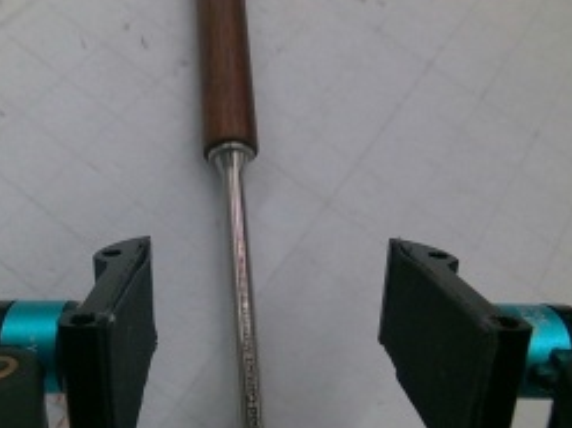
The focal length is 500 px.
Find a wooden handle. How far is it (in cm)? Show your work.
Pixel: (225, 49)
Edges: (199, 64), (248, 62)
Size in pixels = sqrt((248 - 199)^2 + (64 - 62)^2) = 49 px
Actual size: about 1.6 cm
Depth = focal length * actual size / size in pixels = 500 * 1.6 / 49 = 16.3 cm
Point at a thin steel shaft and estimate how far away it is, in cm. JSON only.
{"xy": [232, 156], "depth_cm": 15.1}
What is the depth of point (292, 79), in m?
0.180
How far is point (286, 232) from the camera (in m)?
0.158
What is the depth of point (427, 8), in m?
0.203
